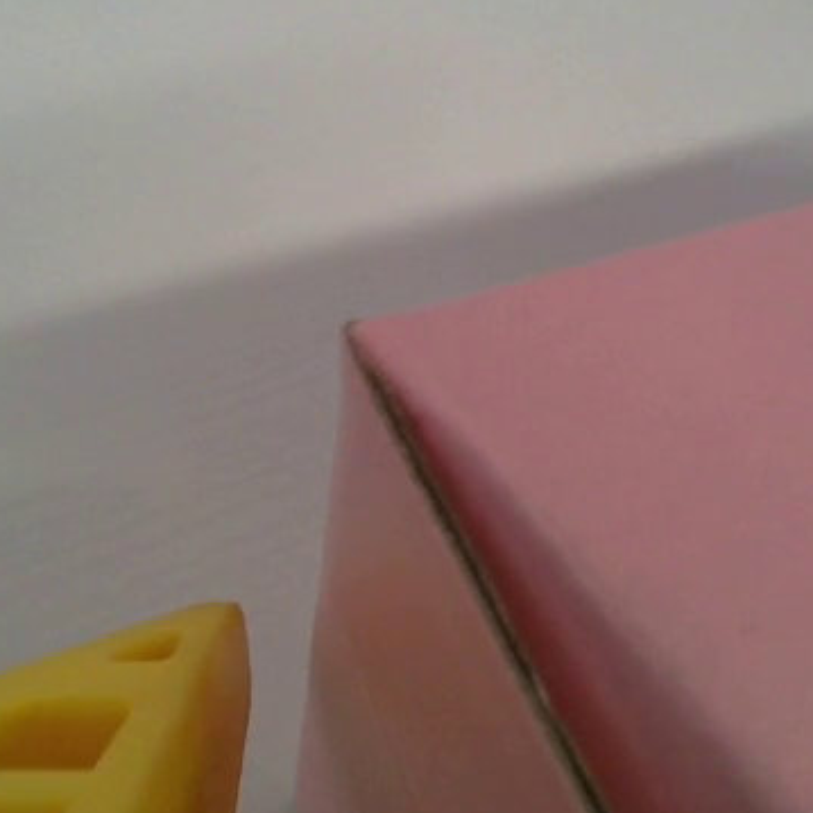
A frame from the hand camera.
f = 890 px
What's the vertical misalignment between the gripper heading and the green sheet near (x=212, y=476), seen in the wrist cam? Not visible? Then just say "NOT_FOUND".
NOT_FOUND
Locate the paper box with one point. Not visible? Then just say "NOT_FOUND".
(x=746, y=483)
